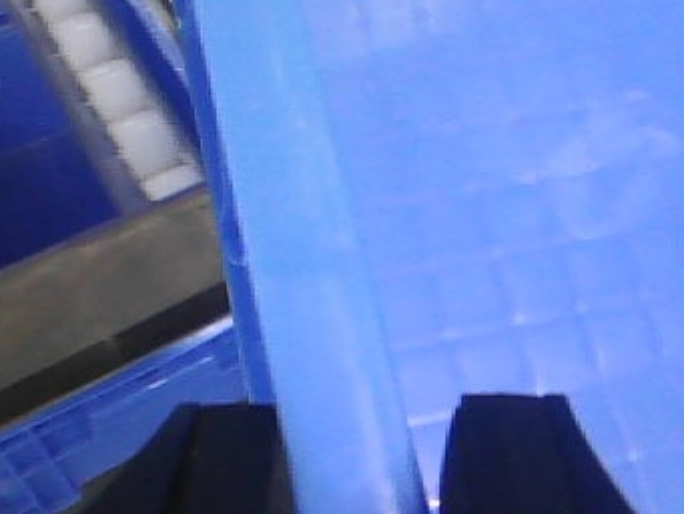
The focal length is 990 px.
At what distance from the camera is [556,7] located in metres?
0.334

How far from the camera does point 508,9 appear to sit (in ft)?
1.087

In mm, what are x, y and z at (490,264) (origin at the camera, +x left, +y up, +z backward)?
(-45, -2, -299)

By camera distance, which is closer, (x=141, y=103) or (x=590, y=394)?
(x=590, y=394)

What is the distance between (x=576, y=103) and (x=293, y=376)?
23.6 centimetres

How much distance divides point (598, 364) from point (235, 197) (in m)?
0.191

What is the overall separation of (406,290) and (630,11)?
0.439 ft

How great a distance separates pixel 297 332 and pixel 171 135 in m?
0.344

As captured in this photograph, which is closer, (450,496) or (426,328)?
(450,496)

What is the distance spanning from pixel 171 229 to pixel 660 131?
18.7 centimetres

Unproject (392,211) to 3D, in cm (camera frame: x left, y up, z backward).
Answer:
(-1.5, 1.3, -29.3)

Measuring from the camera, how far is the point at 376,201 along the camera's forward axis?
298mm

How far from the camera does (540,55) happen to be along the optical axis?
12.84 inches

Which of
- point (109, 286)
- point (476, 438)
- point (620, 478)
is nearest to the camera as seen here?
point (476, 438)

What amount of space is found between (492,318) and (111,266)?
0.165m

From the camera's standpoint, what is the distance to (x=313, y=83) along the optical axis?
0.136 meters

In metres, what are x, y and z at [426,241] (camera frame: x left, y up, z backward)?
(-0.025, 0.005, -0.300)

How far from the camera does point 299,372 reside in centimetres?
10.2

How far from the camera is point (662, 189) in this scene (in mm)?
299

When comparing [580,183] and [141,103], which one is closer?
[580,183]

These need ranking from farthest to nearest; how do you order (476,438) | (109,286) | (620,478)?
(109,286), (620,478), (476,438)

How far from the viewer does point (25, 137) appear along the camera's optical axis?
3.423 ft

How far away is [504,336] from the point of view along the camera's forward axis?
0.291 meters
